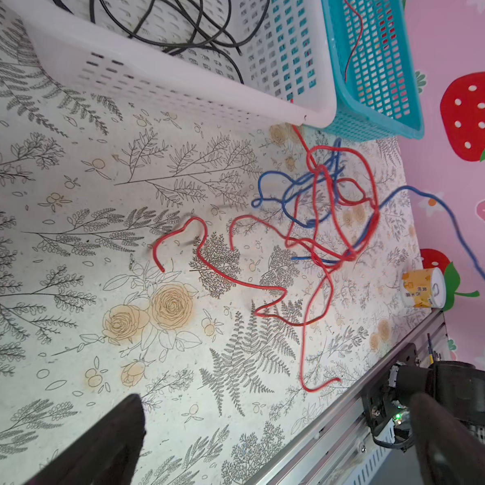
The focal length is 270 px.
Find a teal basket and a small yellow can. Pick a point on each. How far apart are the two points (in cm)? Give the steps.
Teal basket: pixel (389, 86), depth ≈ 48.5 cm
Small yellow can: pixel (422, 282), depth ≈ 52.7 cm
Gap across the image ≈ 33.9 cm
Depth gap = 52.7 - 48.5 = 4.2 cm
Total distance = √(gap across the image² + depth gap²) = √(33.9² + 4.2²) = 34.2 cm
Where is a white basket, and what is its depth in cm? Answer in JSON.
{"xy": [278, 66], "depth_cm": 30.7}
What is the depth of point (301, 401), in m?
0.341
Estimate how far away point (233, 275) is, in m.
0.296
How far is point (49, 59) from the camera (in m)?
0.173
